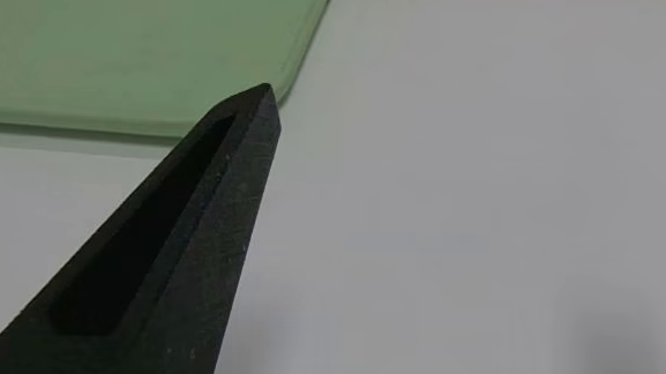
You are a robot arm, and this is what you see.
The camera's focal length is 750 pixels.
Tell me the distance from the viewpoint to the surface at (74, 23).
A: 33.5 cm
B: 9.4 cm
C: 17.8 cm
D: 63.0 cm
A
Give me the depth of the surface at (461, 96).
A: 28.3 cm
B: 18.2 cm
A
Please determine how far apart the surface at (661, 42) and the surface at (658, 271) are.
A: 25.8 cm
B: 12.4 cm
B
quick q: the surface at (492, 99) under 20 cm from the cam?
A: Yes
B: No
B
How far off is the surface at (661, 42) from whoever took this picture?
A: 4.1 cm
B: 7.9 cm
C: 29.5 cm
D: 15.2 cm
C
